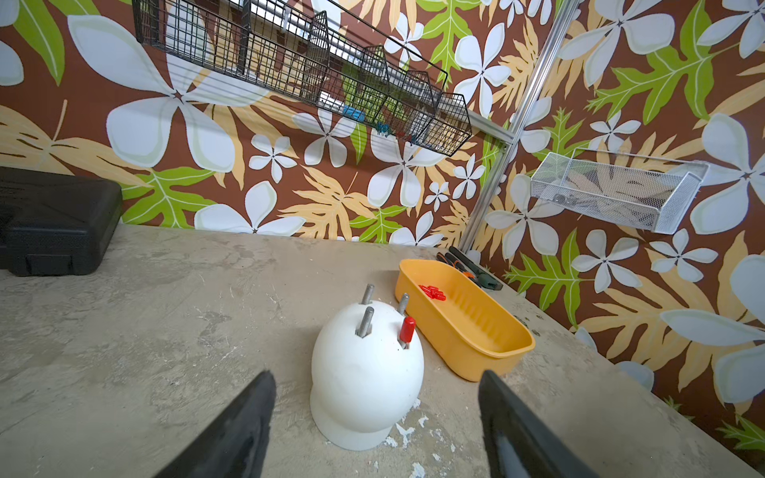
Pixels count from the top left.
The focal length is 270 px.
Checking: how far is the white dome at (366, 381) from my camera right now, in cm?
23 cm.

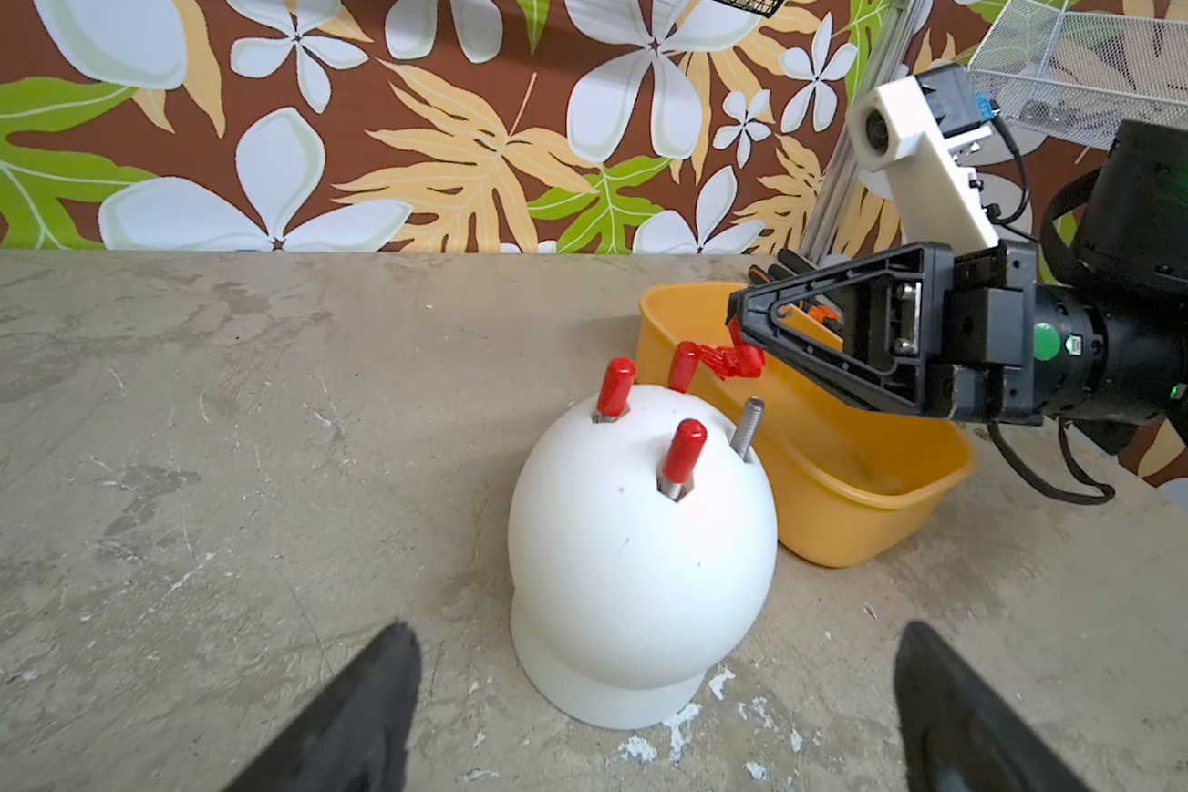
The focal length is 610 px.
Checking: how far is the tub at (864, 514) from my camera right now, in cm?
34 cm.

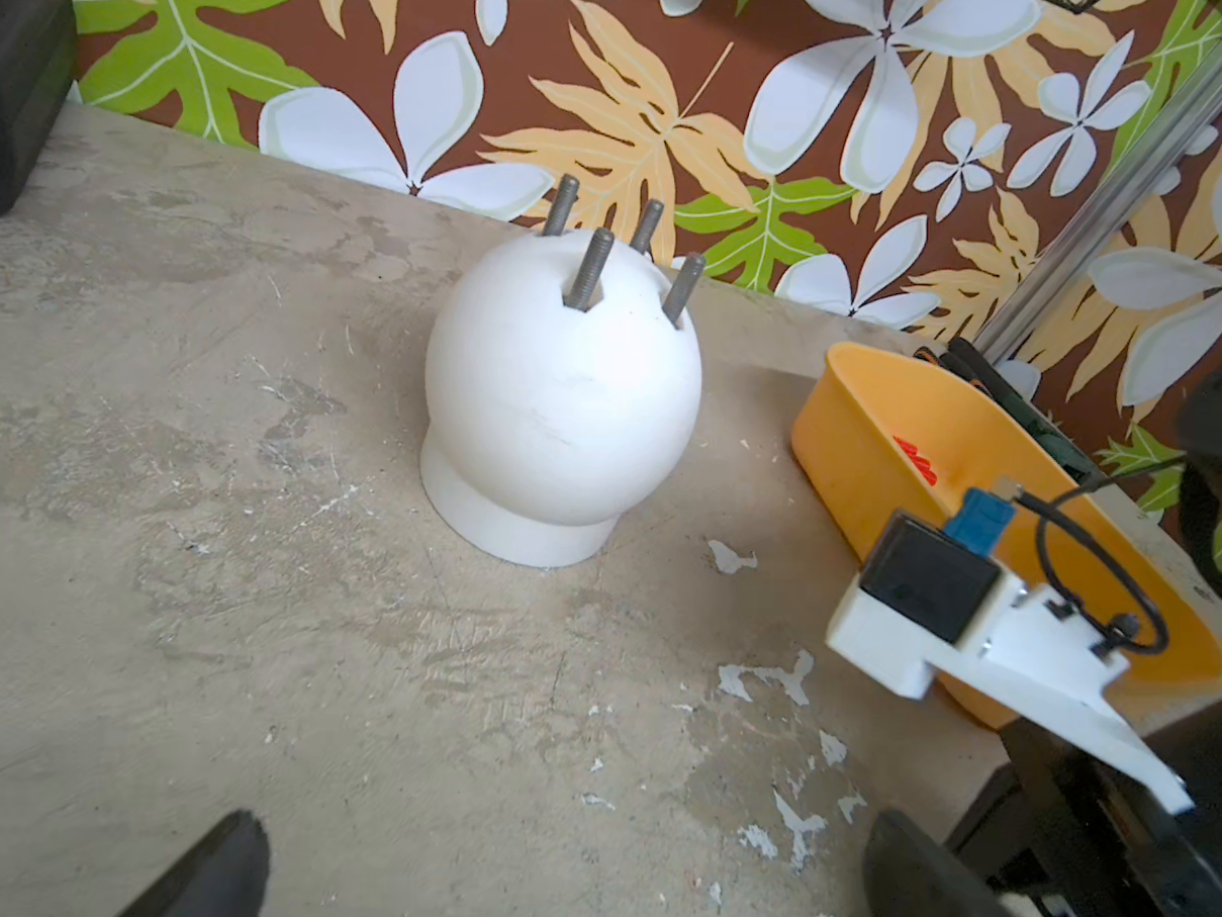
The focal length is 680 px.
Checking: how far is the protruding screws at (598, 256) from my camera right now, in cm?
24 cm.

